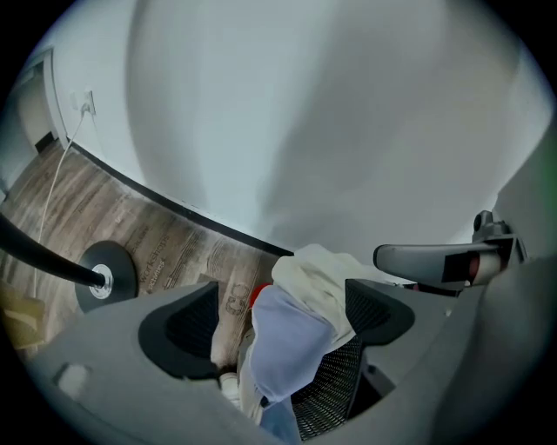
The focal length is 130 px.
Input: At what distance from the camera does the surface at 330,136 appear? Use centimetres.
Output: 18.1 cm.
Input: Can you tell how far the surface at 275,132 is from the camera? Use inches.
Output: 7.6 in.
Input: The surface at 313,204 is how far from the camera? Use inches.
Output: 11.7 in.
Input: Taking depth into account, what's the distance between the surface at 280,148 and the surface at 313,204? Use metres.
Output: 0.147 m.
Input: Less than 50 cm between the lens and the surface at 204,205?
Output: Yes.
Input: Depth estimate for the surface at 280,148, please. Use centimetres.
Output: 21.2 cm.
